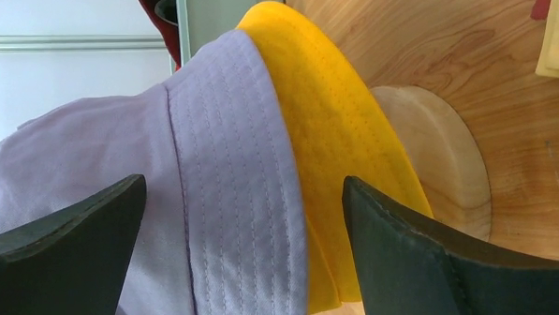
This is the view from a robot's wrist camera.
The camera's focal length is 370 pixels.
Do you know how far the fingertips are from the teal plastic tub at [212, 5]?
about 351 millimeters
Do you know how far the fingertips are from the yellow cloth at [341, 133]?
about 46 millimeters
